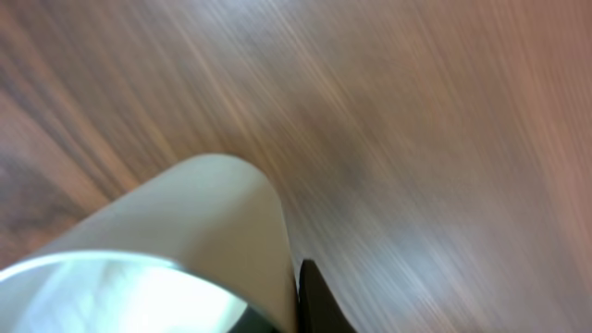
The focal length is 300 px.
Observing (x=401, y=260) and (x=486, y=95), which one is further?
(x=401, y=260)

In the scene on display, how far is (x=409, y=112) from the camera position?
0.153m

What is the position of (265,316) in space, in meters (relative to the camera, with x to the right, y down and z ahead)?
(-0.006, 0.030, 0.060)

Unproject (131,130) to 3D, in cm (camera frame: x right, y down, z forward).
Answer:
(-8.2, -1.8, 14.8)

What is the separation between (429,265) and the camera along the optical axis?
18.2 centimetres

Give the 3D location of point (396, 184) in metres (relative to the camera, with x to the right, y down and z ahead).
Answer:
(0.055, 0.009, 0.165)

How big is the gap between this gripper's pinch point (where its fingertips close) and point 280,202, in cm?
7.0

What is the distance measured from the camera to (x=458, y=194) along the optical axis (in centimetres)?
16.8

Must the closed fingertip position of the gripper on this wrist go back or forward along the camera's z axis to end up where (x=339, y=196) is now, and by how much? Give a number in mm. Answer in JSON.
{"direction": "forward", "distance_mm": 70}

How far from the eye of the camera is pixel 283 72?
0.144 m

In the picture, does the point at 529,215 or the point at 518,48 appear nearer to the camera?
the point at 518,48

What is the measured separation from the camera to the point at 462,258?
181 millimetres

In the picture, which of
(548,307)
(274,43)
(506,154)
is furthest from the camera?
(548,307)

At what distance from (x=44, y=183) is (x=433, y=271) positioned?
223 millimetres

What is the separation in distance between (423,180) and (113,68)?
0.166 metres

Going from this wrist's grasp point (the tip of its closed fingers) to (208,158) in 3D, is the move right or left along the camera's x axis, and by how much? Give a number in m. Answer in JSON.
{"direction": "left", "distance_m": 0.043}

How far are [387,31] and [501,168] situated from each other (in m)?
0.099

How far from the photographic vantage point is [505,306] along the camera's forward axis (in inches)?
7.67

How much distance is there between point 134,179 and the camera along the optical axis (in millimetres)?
155

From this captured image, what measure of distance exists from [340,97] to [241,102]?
49mm

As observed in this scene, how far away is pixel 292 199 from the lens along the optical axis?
164mm

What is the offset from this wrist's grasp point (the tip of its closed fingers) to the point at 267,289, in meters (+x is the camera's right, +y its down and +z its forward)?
(-0.006, -0.005, -0.023)

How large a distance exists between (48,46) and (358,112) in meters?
0.147

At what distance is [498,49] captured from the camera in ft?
0.479

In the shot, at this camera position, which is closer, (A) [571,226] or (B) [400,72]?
(B) [400,72]

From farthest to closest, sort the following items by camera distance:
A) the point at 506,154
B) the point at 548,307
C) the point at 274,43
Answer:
the point at 548,307 > the point at 506,154 > the point at 274,43

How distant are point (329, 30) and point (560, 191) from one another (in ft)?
0.528
